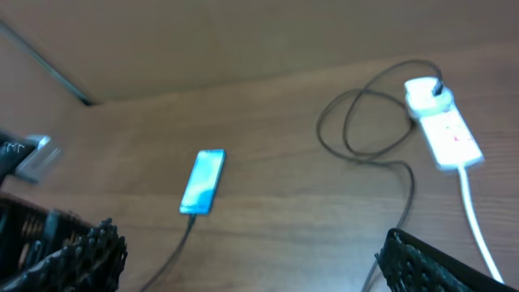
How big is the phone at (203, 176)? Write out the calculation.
Real size ≈ 15.8 cm
Endpoints: (193, 213), (212, 149)
Size in pixels = √((212 - 193)² + (213 - 149)²) = 67 px
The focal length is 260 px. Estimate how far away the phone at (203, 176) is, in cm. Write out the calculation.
Distance from the camera = focal length × real size / size in pixels = 260 × 15.8 / 67 = 61.3 cm
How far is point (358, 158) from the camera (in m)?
0.503
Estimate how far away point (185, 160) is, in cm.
66.4
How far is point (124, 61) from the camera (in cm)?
82.2
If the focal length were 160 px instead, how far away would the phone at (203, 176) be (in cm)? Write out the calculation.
Distance from the camera = focal length × real size / size in pixels = 160 × 15.8 / 67 = 37.7 cm
